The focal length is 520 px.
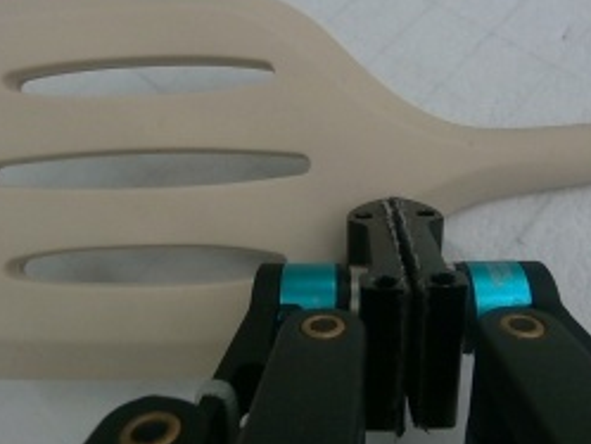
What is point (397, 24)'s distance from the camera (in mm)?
143

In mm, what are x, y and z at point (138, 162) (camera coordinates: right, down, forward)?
(-37, -14, 127)

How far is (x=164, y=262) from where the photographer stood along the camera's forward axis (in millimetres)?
111

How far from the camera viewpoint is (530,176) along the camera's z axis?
11.0cm

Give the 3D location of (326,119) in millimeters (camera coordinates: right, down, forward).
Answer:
(6, -19, 98)

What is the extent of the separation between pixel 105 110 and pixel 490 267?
0.073m

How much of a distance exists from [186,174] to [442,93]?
6.8 cm

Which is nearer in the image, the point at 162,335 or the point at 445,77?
the point at 162,335

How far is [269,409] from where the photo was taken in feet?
0.183

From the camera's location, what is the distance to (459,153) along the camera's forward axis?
9.7cm

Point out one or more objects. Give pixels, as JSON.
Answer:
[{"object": "slotted spatula", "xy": [129, 165]}]

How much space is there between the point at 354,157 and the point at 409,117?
0.046 feet

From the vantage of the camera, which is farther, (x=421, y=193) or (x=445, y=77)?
(x=445, y=77)

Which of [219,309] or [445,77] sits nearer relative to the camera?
[219,309]

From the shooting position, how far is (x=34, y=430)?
109mm

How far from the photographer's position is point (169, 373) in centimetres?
9.4

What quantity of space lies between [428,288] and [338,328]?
0.56 inches

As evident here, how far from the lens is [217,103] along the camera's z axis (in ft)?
0.319
